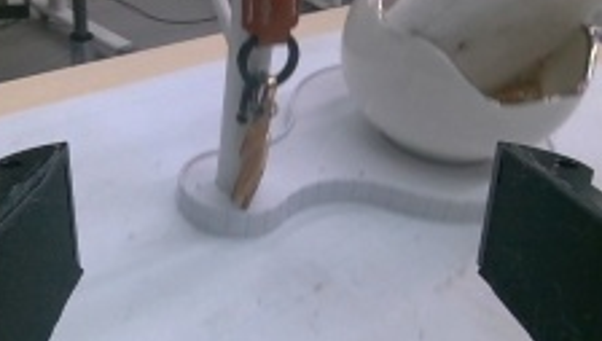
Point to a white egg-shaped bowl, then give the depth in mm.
x=415, y=92, 308 mm
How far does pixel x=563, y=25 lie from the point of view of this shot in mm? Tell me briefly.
Along the camera's viewing axis, pixel x=563, y=25 is 334 mm out.
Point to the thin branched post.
x=237, y=55
